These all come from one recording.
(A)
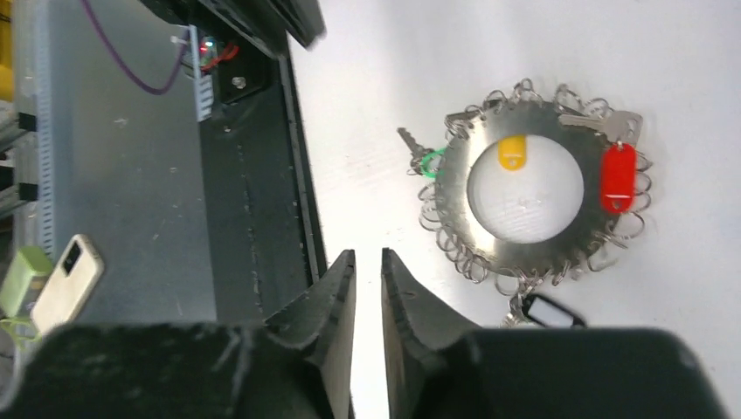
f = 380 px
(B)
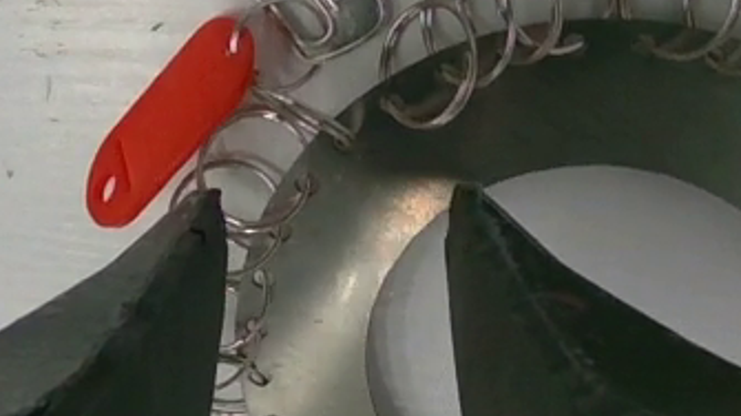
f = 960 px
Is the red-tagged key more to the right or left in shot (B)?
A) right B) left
B) left

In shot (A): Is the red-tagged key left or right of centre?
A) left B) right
B) right

